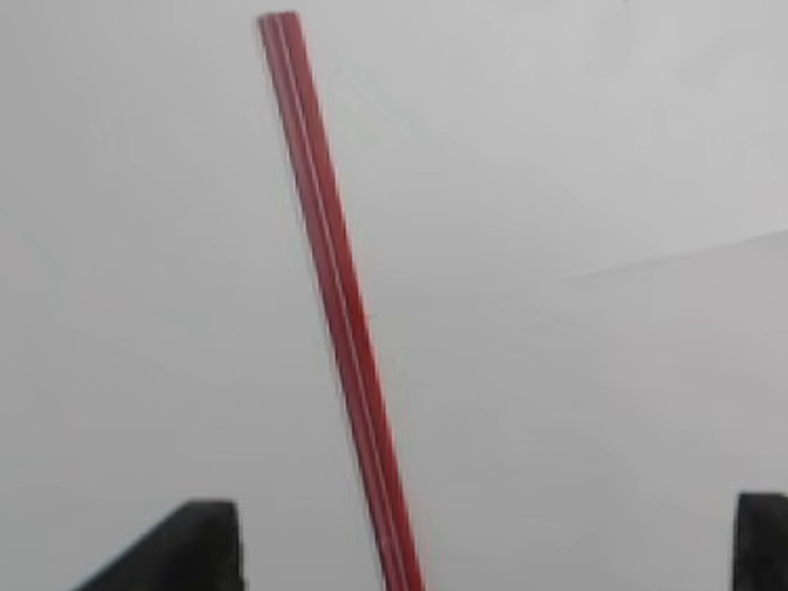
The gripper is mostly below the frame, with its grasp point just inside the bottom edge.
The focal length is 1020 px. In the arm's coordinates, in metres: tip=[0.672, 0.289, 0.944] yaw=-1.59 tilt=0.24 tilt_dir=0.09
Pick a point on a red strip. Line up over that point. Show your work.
Red strip: at (279, 30)
Going straight down, the gripper lands at: (494, 354)
Gap right in the image ≈ -0.057 m
Gap up in the image ≈ 0.088 m
Image right, in the arm's axes = (cos(yaw), sin(yaw)) = (cos(-1.59), sin(-1.59)) = (-0.019, -1.000)
Image up, in the arm's axes = (-sin(yaw), cos(yaw)) = (1.000, -0.019)
Move = gap right × image right + gap up × image up = -0.057 × (-0.019, -1.000) + 0.088 × (1.000, -0.019) = (0.089, 0.055) m
Goal = tip + move = (0.672, 0.289) + (0.089, 0.055) = (0.761, 0.344) m
Length of the move = √(0.089² + 0.055²) = 0.105 m
Lined up before moving (within 0.02 m)? 0.105 ≥ 0.02, so no
